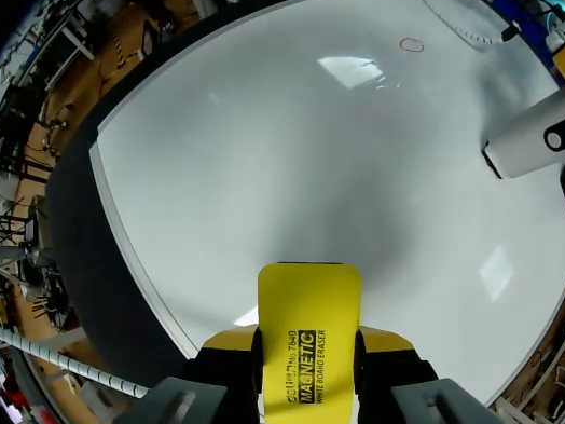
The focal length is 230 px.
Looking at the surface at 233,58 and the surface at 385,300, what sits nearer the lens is the surface at 385,300.
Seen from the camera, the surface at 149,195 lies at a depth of 18.3 centimetres.
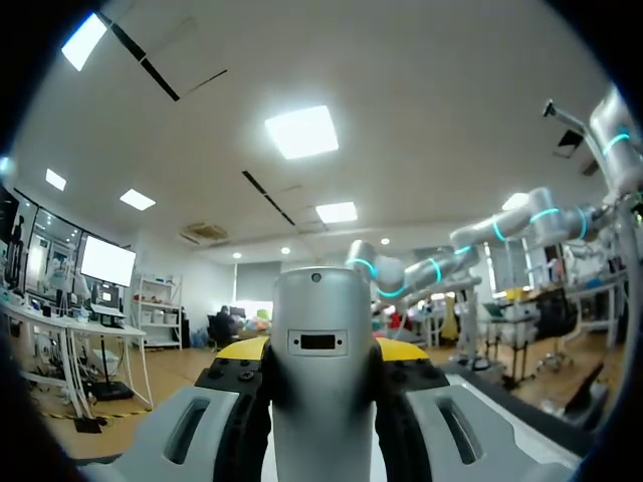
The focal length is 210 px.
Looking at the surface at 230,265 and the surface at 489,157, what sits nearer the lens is the surface at 489,157.
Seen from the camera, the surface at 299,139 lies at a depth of 187.1 centimetres.
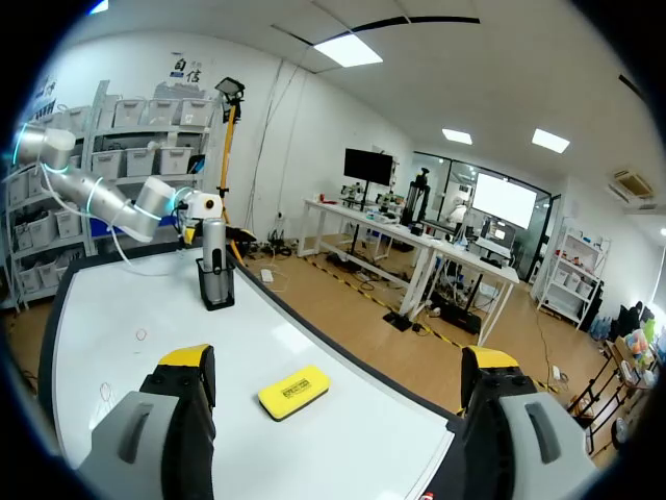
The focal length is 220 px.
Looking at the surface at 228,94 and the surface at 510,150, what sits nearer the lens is the surface at 228,94.
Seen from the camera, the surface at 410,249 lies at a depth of 421.3 centimetres.
